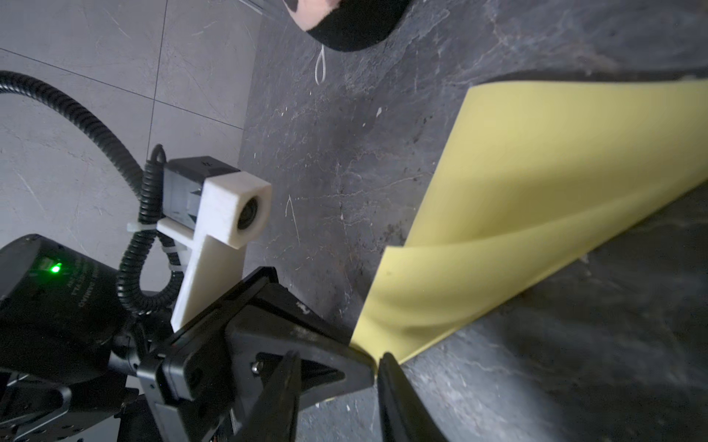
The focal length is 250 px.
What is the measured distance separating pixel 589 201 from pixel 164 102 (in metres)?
0.706

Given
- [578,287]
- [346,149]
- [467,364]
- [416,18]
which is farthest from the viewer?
[346,149]

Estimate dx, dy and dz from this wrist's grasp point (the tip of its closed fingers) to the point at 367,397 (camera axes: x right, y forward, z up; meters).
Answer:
(0.019, 0.061, -0.052)

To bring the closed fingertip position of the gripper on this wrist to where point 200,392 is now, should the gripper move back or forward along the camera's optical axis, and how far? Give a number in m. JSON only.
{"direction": "forward", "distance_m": 0.024}

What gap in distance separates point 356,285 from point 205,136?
59.0 cm

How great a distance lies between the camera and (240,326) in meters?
0.133

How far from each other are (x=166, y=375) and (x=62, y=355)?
0.255 ft

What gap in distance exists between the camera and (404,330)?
126mm

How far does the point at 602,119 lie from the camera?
0.259 feet

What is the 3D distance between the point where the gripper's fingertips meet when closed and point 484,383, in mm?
63

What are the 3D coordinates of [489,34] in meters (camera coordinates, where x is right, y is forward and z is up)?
(0.071, 0.117, 0.083)

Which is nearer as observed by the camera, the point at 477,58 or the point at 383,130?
the point at 477,58

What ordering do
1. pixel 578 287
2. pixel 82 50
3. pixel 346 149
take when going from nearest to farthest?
pixel 578 287, pixel 346 149, pixel 82 50

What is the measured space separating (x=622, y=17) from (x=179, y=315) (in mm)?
216

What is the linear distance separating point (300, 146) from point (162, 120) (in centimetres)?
46.0

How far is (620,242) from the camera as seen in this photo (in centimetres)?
7.6

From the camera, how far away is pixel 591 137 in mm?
80

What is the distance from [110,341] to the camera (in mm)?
154

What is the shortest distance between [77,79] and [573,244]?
0.750 m

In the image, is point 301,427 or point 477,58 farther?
point 301,427

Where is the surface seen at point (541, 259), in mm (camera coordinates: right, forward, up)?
(73, 89, -13)

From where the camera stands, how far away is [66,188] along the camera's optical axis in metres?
0.499

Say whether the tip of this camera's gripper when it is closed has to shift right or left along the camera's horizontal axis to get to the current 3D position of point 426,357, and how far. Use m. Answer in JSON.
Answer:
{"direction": "right", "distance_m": 0.045}

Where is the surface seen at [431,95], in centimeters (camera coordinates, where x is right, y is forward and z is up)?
(5.2, 14.1, 6.7)

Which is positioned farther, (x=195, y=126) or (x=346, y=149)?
(x=195, y=126)

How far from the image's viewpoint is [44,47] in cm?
44.9

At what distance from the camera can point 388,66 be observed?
6.88 inches
